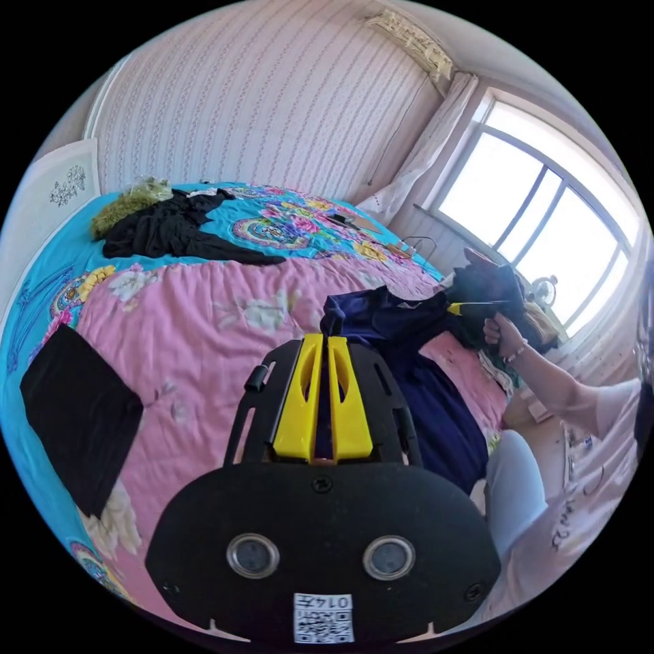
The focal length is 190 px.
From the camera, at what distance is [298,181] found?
1.297m

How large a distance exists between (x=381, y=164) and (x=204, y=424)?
2.273 m

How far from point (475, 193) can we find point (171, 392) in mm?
2491

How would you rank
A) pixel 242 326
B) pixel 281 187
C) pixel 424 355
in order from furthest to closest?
pixel 281 187 > pixel 424 355 > pixel 242 326

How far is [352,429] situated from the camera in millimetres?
67

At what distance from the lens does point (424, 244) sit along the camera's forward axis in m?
1.653

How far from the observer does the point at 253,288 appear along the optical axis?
1.382 ft

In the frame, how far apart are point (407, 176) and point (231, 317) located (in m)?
2.051

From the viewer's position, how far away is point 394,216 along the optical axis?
70.27 inches

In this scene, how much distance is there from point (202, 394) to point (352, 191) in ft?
6.717

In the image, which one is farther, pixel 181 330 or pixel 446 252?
pixel 446 252

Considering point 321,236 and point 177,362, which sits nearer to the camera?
point 177,362

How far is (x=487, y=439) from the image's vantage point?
390 millimetres

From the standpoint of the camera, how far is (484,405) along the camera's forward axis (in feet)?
1.529

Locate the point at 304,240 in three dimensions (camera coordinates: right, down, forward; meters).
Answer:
(-0.102, -0.366, 0.709)

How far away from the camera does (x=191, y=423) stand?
8.14 inches

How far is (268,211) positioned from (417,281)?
82.7cm

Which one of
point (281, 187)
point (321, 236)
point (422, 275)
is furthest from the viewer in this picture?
point (281, 187)

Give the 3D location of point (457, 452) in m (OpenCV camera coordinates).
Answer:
(0.291, 0.273, 0.330)

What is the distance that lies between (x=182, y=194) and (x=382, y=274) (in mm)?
1030

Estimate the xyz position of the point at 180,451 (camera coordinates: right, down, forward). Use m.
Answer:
(-0.200, 0.158, 0.178)

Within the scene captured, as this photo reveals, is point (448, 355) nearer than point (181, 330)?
No

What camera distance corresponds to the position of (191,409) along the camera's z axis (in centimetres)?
21.9
